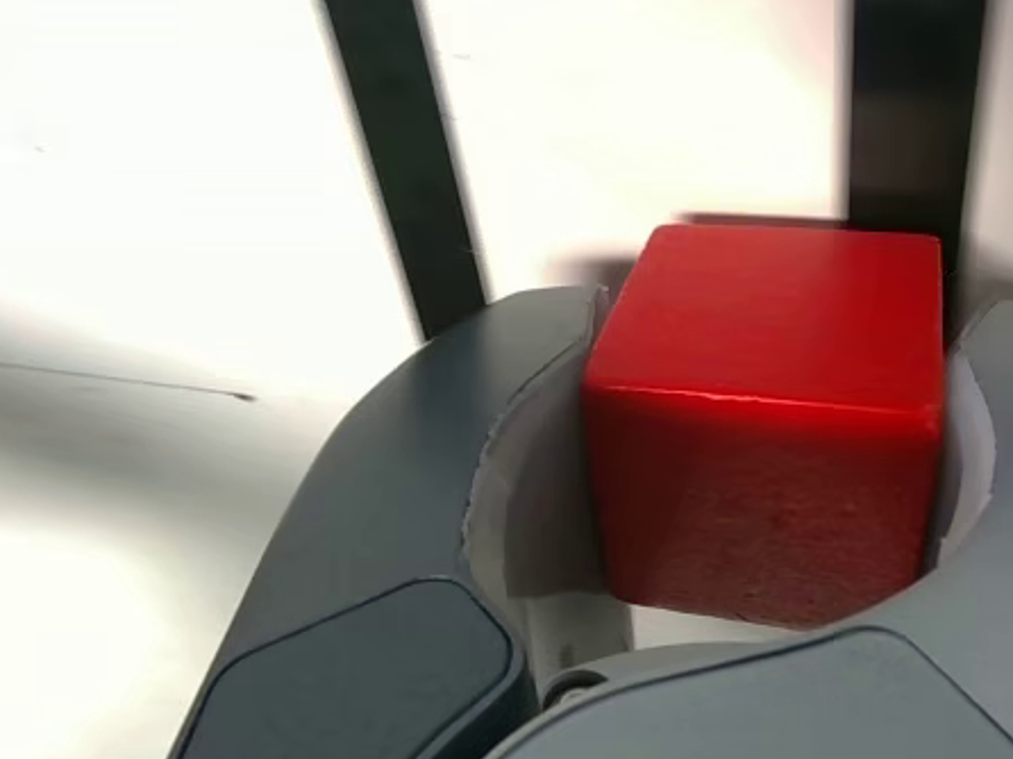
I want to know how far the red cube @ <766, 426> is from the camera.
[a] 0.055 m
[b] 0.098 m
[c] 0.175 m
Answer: b
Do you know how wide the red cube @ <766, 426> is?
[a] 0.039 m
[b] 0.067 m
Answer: a
